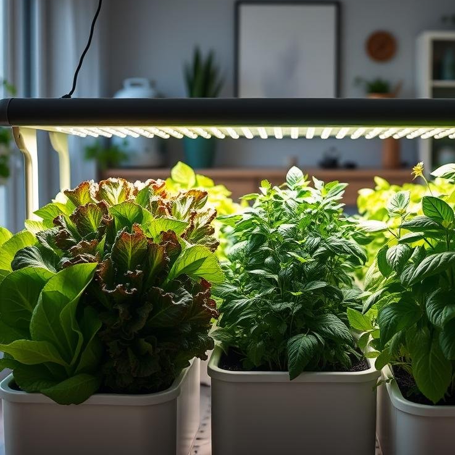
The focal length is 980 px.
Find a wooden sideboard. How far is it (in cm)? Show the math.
Pixel: (273, 176)
Edge pixels: (100, 173), (409, 181)
Apparent size = √((409 − 100)² + (181 − 173)²) = 309 px
Physical size ≈ 126.3 cm
Distance = focal length × physical size / apparent size = 980 × 126.3 / 309 = 400.6 cm
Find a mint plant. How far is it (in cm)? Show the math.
Pixel: (291, 278)
Edge pixels: (291, 378), (300, 171)
Apparent size = √((300 − 291)² + (378 − 171)²) = 207 px
Physical size ≈ 24.0 cm
Distance = focal length × physical size / apparent size = 980 × 24.0 / 207 = 113.6 cm
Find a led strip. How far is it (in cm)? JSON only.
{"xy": [302, 133], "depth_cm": 115.1}
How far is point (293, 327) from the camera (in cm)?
111.7
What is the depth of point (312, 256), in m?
1.12
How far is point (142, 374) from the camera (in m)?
1.02
